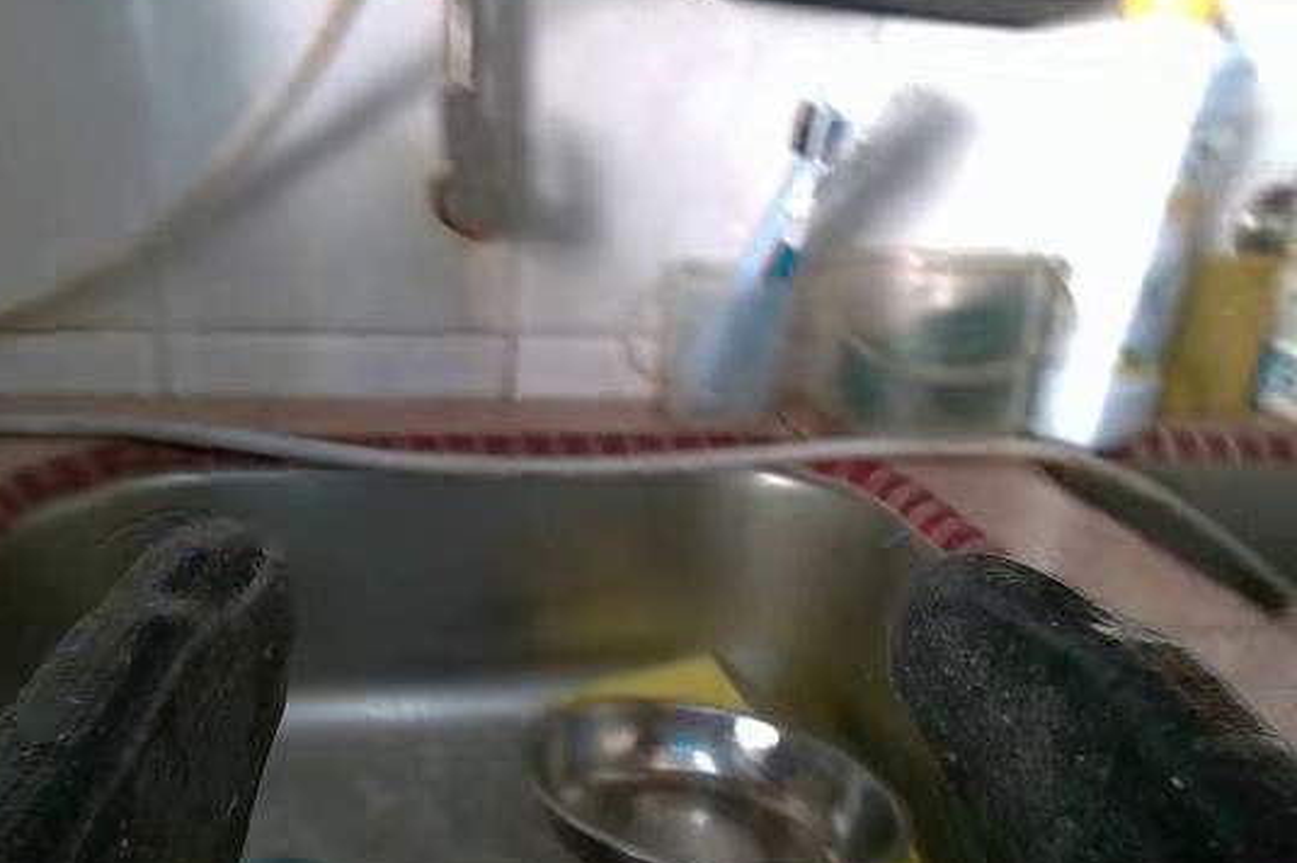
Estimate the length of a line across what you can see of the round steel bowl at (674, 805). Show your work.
Actual span ~ 13.5 cm
Opposite edges: (537, 779), (906, 849)
Span in pixels = sqrt((906 - 537)**2 + (849 - 779)**2) = 376 px
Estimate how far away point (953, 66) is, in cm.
52.3
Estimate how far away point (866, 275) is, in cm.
46.2
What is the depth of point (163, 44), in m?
0.473
